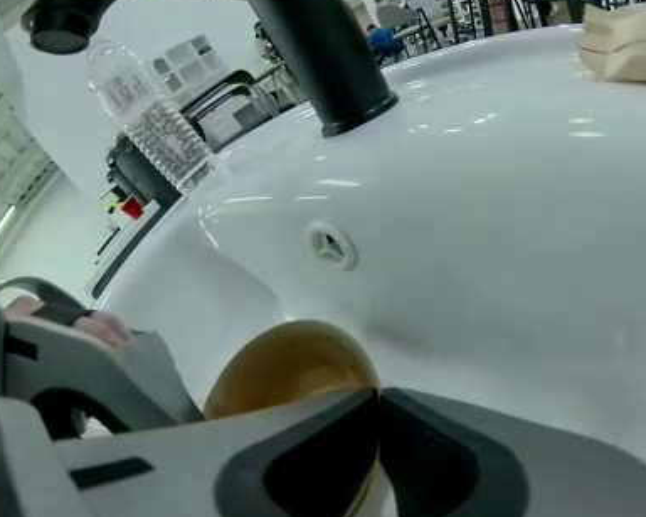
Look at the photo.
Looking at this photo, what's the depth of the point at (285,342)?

It's 16 centimeters away.

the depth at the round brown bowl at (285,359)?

I'd say 16 centimeters.

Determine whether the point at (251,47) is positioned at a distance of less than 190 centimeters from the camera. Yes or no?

No

